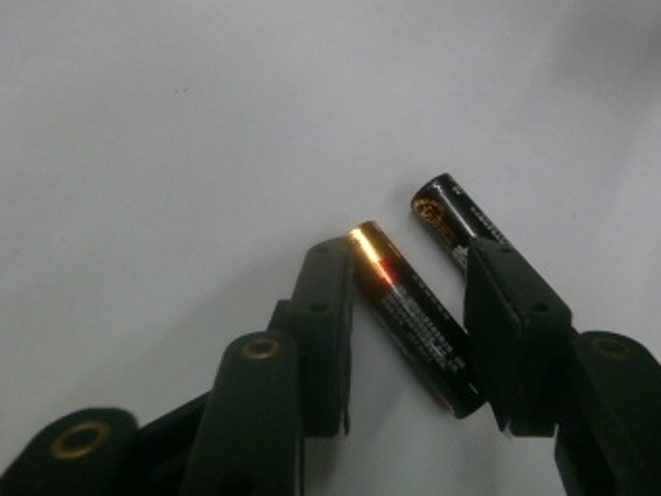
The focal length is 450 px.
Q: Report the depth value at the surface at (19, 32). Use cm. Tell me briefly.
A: The range from the camera to the surface at (19, 32) is 13 centimetres.
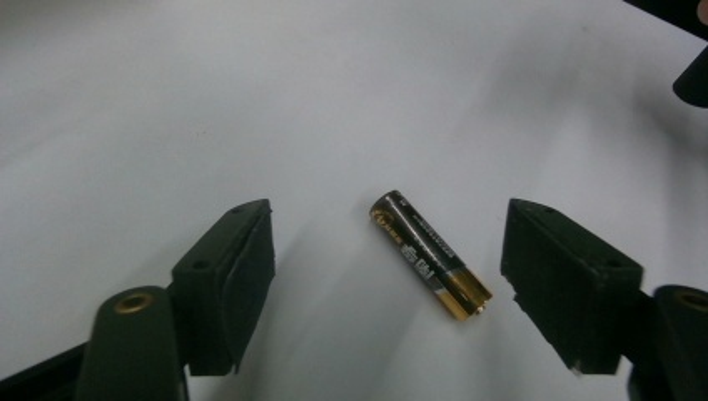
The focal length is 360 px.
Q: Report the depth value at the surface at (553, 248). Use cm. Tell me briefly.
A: The range from the camera to the surface at (553, 248) is 8 centimetres.
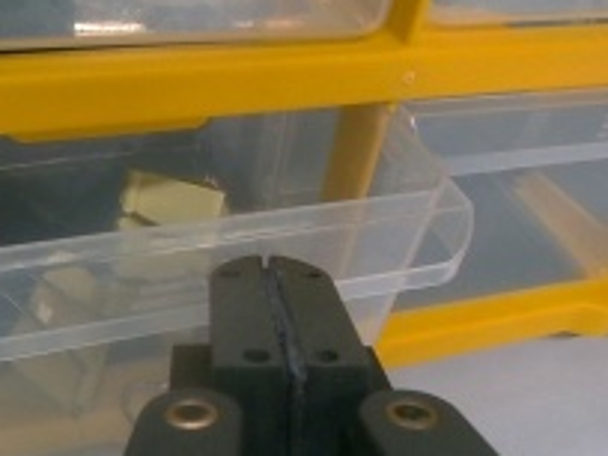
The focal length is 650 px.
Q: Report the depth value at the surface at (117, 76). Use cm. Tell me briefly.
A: The range from the camera to the surface at (117, 76) is 11 centimetres.
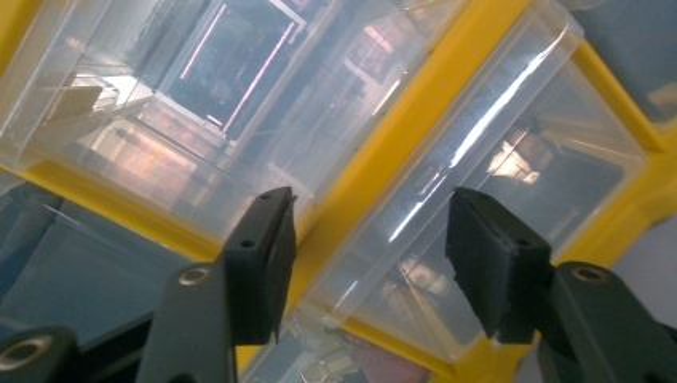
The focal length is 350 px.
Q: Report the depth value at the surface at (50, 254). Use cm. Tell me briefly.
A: The range from the camera to the surface at (50, 254) is 17 centimetres.
